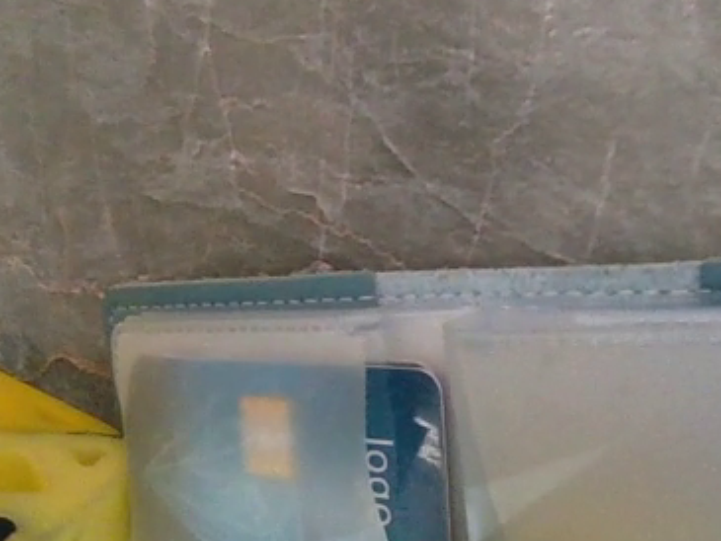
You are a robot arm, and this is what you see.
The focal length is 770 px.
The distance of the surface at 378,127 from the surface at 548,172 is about 2.5 cm.
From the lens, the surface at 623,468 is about 8.1 cm away.
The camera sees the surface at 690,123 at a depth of 7.9 cm.
